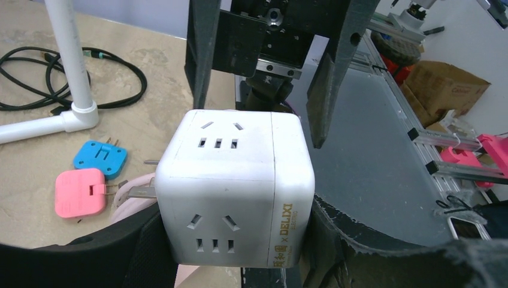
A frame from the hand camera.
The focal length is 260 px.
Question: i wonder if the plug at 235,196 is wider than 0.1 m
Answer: no

